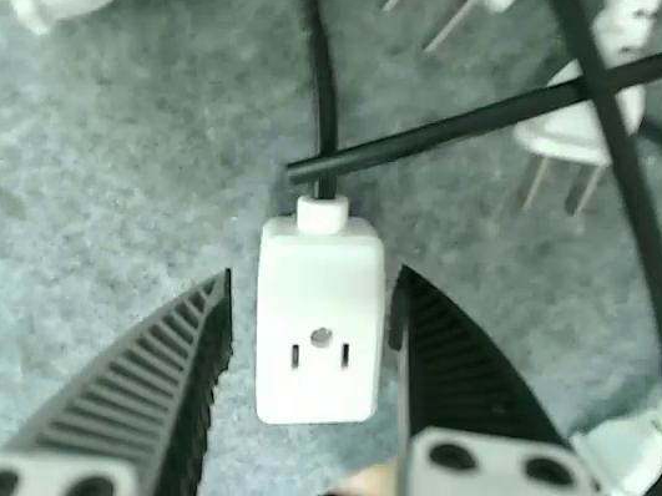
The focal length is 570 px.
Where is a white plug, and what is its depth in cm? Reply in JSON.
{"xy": [321, 290], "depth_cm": 12.6}
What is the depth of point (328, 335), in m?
0.13
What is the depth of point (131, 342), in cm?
10.0
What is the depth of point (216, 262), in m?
0.15
